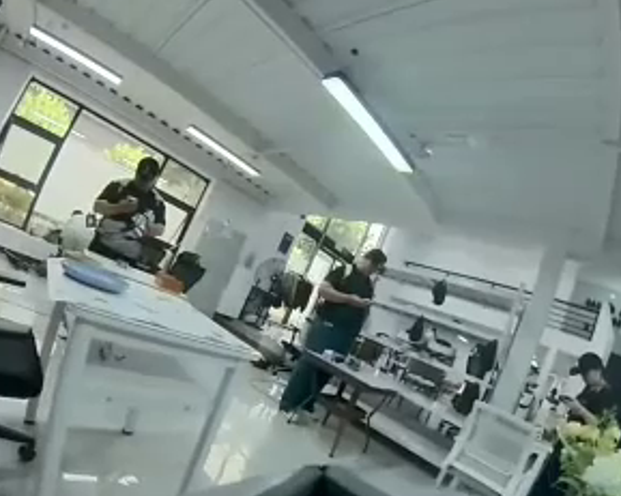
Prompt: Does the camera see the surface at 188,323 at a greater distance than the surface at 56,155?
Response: Nope

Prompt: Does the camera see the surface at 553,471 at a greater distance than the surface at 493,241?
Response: Nope

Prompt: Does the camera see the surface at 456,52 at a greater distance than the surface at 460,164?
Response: Nope

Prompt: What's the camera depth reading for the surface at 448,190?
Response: 3.6 metres

